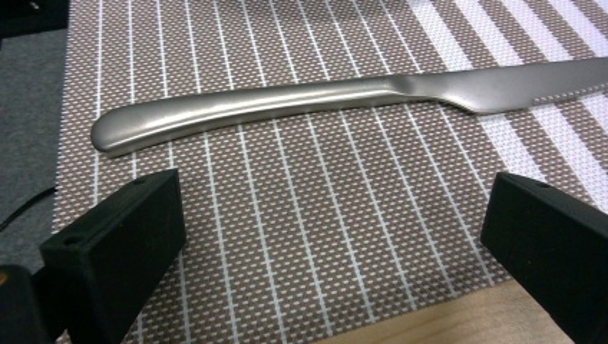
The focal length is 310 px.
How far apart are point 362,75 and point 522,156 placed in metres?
0.067

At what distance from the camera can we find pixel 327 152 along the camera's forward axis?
0.112 metres

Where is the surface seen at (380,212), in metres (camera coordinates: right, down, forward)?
(0.025, 0.013, 0.102)

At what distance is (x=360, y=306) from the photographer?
0.090 metres

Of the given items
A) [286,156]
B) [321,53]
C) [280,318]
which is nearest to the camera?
[280,318]

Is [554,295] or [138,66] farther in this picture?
[138,66]

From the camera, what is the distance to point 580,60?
0.129 meters

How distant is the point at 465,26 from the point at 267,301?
0.144 meters

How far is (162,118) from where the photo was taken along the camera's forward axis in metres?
0.108

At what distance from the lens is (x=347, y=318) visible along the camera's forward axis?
8.9 centimetres

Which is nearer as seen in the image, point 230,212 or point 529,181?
point 529,181

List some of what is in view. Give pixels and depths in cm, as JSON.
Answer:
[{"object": "knife", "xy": [344, 101], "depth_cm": 11.6}]

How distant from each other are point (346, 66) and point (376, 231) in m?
0.070

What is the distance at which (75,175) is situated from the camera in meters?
0.106

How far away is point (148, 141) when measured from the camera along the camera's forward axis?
108 mm

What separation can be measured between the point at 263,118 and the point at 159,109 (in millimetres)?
36

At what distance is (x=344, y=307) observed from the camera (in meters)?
0.090

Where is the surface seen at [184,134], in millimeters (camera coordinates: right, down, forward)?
(-43, -14, 111)
